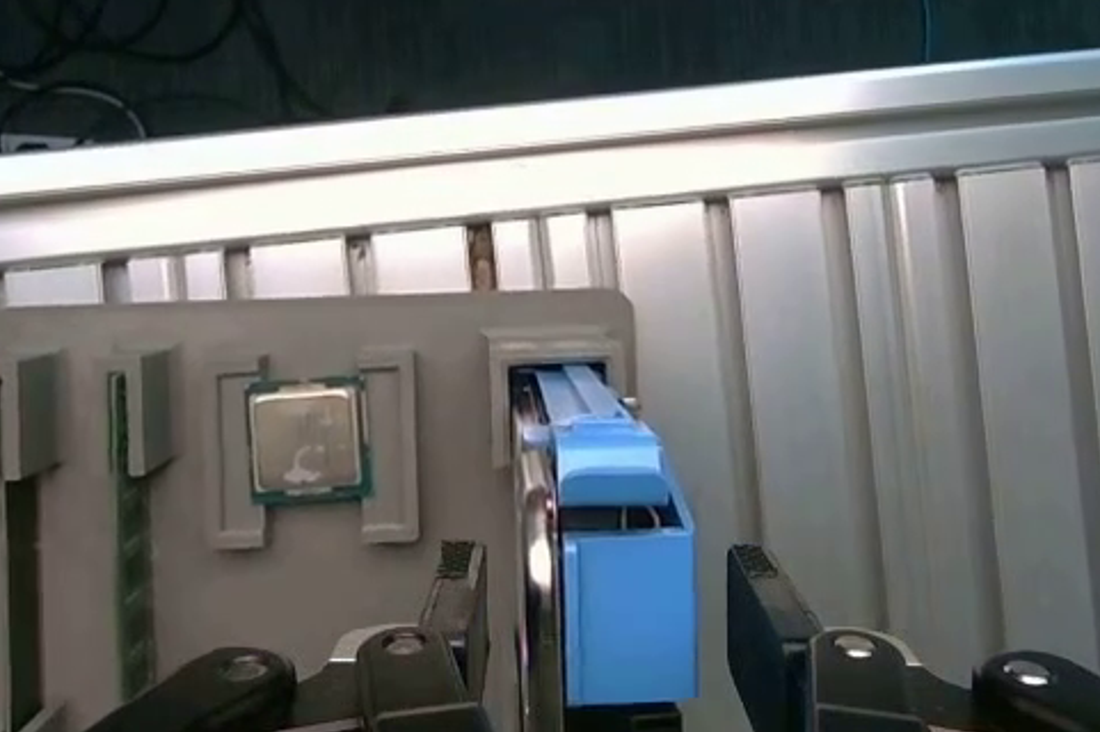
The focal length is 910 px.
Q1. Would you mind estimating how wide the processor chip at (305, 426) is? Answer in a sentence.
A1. Measured across, the processor chip at (305, 426) comes to 35 mm.

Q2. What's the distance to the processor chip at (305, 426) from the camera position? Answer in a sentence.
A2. The processor chip at (305, 426) appears at a camera distance of 275 mm.

